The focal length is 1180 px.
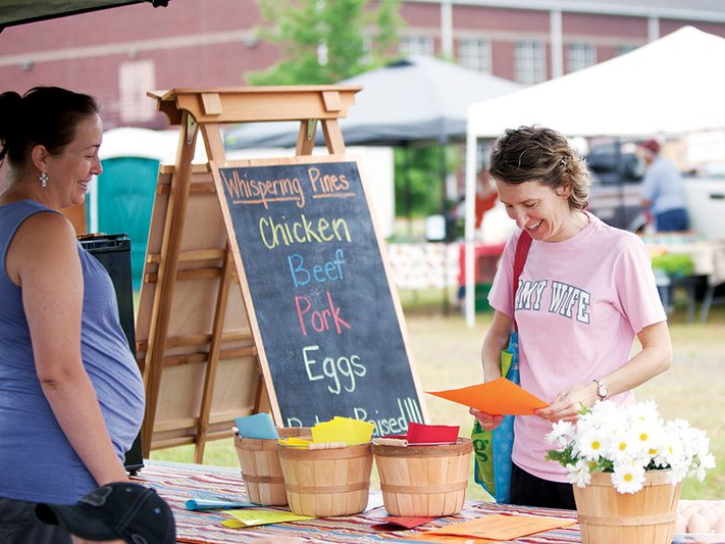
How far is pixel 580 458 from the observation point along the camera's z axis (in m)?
2.31

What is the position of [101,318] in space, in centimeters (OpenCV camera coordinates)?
(-53, 9, 238)

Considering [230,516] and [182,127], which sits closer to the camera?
[230,516]

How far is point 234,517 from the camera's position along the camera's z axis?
2.93 metres

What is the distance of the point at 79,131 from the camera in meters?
2.39

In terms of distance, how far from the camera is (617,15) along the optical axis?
34.2 metres

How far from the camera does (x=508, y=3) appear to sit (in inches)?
1268

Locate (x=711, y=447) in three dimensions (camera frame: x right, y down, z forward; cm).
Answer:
(198, 99, 666)

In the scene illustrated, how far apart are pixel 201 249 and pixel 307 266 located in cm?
53

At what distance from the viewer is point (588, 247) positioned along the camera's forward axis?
288cm

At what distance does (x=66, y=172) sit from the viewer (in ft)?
7.87

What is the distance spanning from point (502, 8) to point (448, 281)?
20.7 m

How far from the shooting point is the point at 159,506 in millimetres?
1896

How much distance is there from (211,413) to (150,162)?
9238 mm

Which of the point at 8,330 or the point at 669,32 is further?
the point at 669,32

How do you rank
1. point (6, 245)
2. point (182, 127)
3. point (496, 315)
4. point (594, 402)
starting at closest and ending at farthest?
point (6, 245) < point (594, 402) < point (496, 315) < point (182, 127)

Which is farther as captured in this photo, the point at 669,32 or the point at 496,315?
the point at 669,32

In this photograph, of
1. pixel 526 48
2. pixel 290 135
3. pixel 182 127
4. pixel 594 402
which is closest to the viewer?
pixel 594 402

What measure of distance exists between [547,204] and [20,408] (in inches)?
51.7

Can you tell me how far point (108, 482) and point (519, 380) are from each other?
3.77 ft

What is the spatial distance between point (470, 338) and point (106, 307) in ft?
29.9

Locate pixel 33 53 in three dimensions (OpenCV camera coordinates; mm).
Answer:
(-8508, -5637, 30524)

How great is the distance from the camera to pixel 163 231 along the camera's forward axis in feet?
15.4
